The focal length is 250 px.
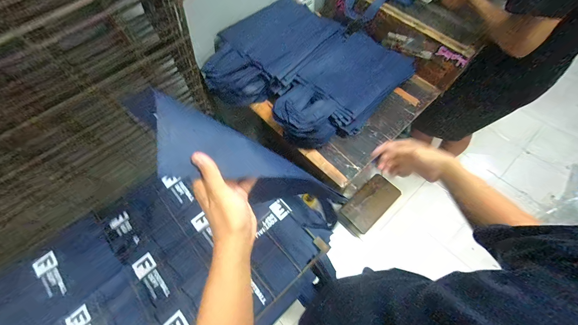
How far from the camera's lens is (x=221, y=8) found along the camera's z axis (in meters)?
1.61

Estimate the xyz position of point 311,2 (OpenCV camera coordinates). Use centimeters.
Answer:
(9.4, -67.9, 105.0)

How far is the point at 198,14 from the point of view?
165.0cm

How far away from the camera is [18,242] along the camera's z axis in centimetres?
76.0

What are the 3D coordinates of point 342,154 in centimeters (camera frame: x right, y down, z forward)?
(17.1, -2.5, 78.7)

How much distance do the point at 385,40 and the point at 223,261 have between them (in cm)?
95.6

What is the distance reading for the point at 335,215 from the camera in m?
1.39

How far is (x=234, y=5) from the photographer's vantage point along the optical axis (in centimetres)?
155.5

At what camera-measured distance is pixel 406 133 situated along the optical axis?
0.84 m

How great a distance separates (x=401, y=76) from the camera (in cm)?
93.6

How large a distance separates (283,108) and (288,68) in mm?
170

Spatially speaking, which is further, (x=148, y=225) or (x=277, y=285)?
(x=148, y=225)

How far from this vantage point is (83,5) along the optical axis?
0.65m

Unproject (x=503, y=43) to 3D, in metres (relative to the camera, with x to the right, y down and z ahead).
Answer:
(0.736, -0.409, 0.852)

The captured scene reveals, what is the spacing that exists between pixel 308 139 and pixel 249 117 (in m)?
0.25

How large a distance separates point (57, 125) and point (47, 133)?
0.125 feet

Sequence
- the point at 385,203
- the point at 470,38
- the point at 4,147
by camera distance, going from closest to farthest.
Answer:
the point at 4,147, the point at 470,38, the point at 385,203

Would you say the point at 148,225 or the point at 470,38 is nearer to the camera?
the point at 148,225

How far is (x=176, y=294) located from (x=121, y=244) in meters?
0.26

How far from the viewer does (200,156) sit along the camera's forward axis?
280mm

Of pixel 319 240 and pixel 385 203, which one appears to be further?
pixel 385 203

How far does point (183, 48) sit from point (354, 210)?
3.716ft

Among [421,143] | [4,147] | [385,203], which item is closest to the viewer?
[421,143]
